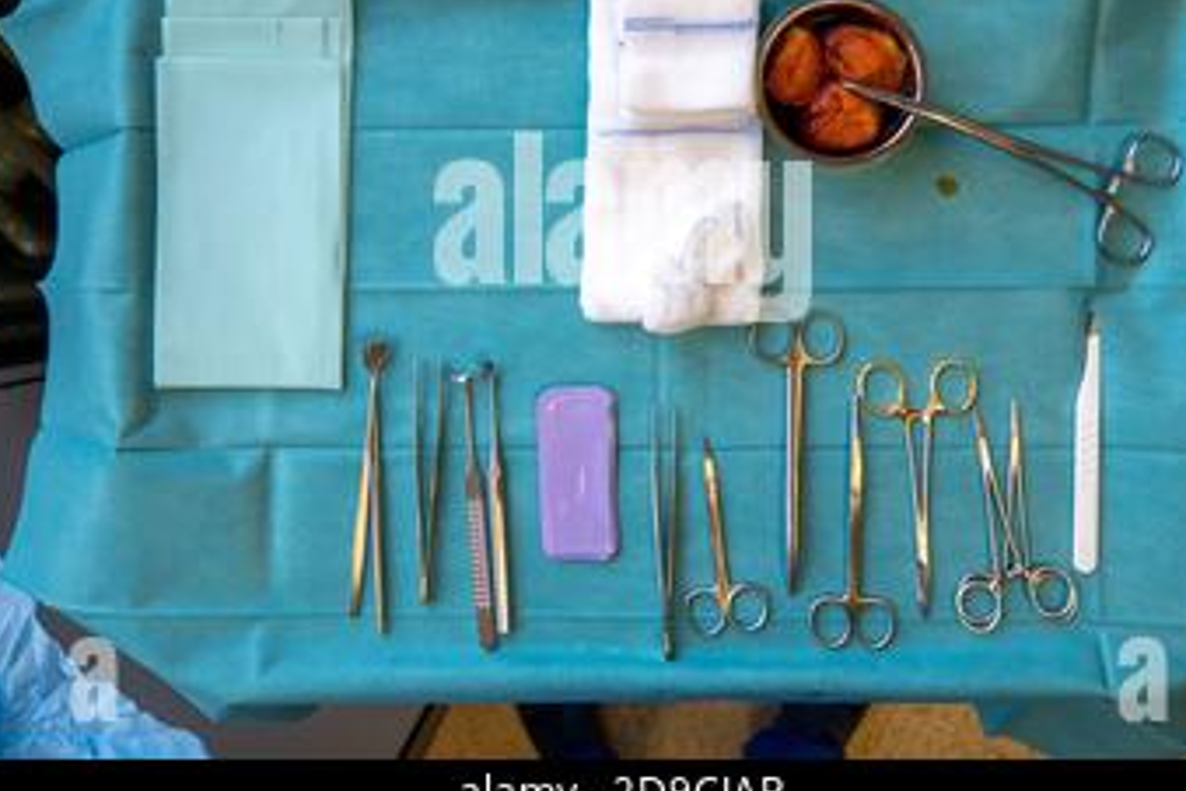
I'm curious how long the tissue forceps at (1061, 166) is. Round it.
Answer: 20 cm
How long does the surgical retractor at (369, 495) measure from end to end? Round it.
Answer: 17 cm
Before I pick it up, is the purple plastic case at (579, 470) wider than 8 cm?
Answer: no
